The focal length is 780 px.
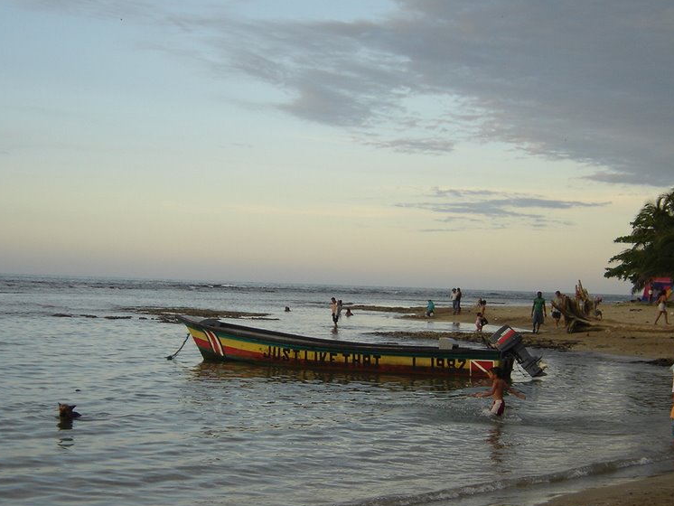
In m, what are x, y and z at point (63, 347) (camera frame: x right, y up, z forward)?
(-9.54, -3.30, 26.88)

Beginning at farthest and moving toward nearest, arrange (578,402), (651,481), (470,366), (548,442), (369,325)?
(369,325) > (470,366) > (578,402) > (548,442) > (651,481)

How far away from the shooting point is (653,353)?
26.4 meters

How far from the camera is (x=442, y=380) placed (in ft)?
67.7

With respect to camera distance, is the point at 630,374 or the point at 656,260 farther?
the point at 656,260

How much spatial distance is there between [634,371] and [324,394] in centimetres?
978

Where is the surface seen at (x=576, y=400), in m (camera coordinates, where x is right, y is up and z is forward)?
(5.20, -3.21, 16.87)

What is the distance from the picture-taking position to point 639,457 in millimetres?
10717

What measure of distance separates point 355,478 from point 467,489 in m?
1.45

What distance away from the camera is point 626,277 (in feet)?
186

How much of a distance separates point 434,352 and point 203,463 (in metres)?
11.4

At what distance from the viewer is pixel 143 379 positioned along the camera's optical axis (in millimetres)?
19354

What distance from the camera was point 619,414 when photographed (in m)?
15.0

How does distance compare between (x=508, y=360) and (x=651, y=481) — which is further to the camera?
(x=508, y=360)

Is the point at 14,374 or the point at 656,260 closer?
the point at 14,374

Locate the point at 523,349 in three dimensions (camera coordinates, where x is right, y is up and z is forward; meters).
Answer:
(4.64, -2.40, 19.36)

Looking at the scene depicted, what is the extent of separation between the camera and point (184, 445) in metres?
11.5

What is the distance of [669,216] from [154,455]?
144ft

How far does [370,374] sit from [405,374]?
922mm

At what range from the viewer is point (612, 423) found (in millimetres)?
13991

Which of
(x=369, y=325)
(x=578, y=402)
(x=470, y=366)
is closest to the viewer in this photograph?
(x=578, y=402)

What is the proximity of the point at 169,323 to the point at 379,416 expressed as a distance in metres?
29.7

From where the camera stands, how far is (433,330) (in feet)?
132
